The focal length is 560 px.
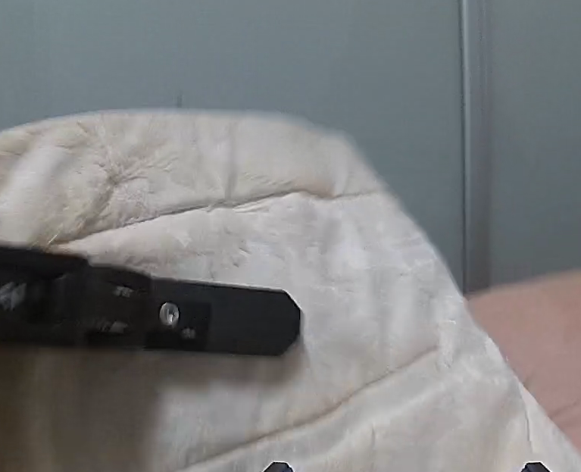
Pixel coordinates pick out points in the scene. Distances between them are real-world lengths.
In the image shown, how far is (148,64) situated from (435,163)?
49.5 cm

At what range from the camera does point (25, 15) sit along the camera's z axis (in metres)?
0.676

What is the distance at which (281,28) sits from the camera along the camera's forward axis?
0.806 metres

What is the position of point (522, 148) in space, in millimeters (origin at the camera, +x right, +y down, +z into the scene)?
(434, -180, 1041)

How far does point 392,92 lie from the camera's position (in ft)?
2.937

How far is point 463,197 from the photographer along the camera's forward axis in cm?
99.2

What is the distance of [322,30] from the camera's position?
0.830 meters

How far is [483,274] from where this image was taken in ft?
3.443

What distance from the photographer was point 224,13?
772 mm

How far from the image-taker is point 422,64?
906 millimetres

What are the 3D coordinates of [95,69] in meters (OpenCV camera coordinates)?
(-0.268, -0.230, 0.728)

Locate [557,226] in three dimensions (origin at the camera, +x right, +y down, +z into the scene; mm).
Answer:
(558, -33, 1129)

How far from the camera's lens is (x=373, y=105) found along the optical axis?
0.886 m

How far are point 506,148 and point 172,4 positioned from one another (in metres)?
0.649
